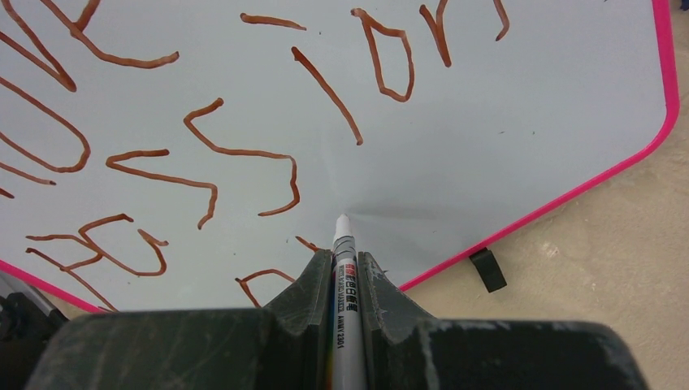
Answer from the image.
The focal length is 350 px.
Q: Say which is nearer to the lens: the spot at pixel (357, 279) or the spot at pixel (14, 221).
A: spot at pixel (357, 279)
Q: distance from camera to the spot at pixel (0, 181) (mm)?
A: 192
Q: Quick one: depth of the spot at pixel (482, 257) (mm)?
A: 222
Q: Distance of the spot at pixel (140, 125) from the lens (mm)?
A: 181
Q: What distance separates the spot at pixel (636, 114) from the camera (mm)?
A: 195
